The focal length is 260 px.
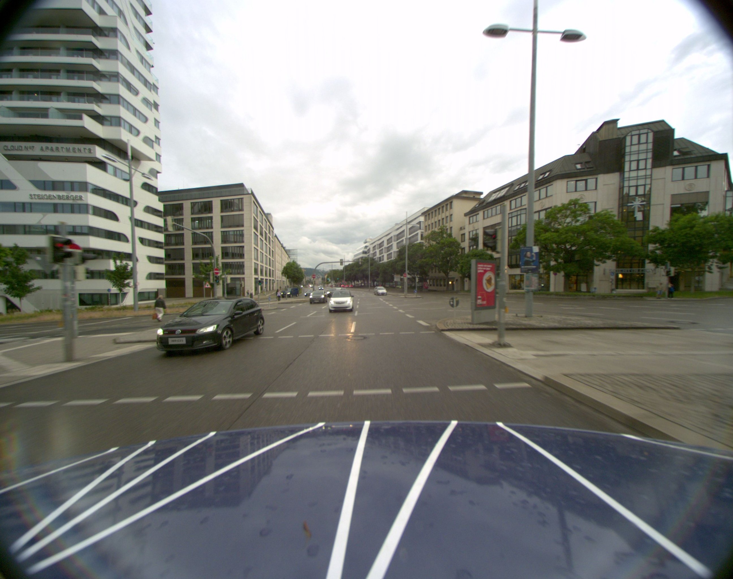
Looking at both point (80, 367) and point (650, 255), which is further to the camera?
point (650, 255)

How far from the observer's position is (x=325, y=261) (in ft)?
135

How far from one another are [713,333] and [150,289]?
64.2 meters

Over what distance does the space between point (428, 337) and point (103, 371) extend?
8.47 m

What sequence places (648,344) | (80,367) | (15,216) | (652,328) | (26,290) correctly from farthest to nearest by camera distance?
1. (15,216)
2. (26,290)
3. (652,328)
4. (648,344)
5. (80,367)

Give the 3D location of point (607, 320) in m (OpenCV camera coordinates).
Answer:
(11.04, 1.29, 11.85)

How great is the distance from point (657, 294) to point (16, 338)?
50.5 metres

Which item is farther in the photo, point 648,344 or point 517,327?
point 517,327

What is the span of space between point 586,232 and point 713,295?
43.1ft

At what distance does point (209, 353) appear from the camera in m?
6.64

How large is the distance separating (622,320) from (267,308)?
75.3ft

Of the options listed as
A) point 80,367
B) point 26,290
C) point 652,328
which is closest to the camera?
point 80,367

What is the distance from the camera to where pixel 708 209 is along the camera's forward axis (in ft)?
112

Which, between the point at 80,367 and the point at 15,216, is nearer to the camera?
the point at 80,367

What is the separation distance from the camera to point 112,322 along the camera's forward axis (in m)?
17.7

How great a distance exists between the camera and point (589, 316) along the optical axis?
43.9 ft

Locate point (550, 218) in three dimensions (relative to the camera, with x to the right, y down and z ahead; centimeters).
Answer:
(2424, -975, 3418)

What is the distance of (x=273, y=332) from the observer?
1077 centimetres

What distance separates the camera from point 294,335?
9865 millimetres

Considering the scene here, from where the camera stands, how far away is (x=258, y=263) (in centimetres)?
6353

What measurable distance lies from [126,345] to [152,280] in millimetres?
50270

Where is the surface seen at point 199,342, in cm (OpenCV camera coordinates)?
(-424, 126, 647)

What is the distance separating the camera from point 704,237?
2801cm
